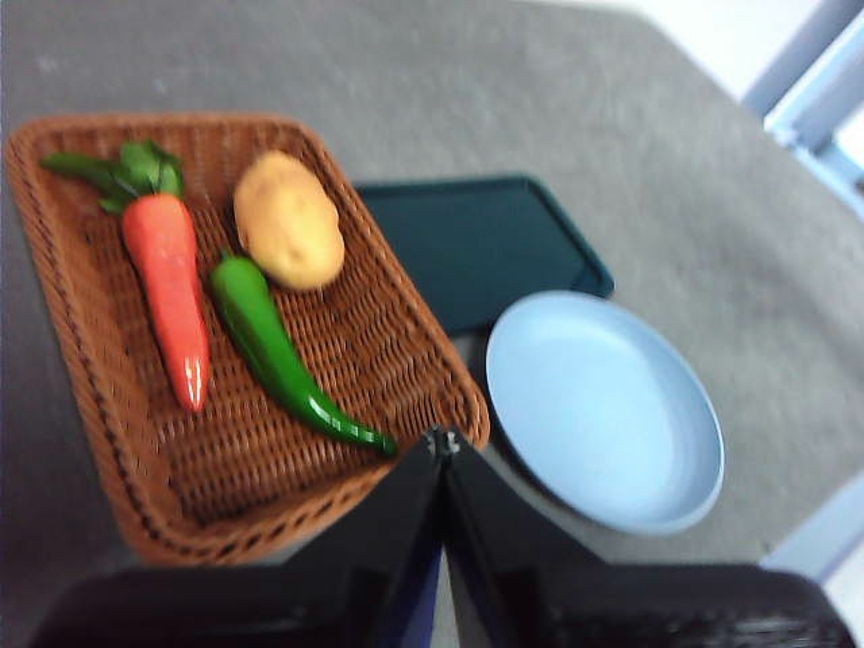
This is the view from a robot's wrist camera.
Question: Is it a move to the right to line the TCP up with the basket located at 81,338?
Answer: no

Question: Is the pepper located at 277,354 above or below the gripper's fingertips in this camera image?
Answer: above

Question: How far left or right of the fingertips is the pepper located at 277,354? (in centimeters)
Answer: left 9.5 cm

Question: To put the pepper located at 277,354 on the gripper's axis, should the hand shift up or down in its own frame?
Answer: down

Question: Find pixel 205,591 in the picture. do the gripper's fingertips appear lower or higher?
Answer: higher

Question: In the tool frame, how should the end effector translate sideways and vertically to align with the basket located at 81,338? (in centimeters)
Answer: left 17.6 cm and down 4.0 cm

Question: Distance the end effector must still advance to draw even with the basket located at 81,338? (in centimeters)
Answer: about 16.4 cm

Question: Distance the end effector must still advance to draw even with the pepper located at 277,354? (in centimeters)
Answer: about 21.1 cm

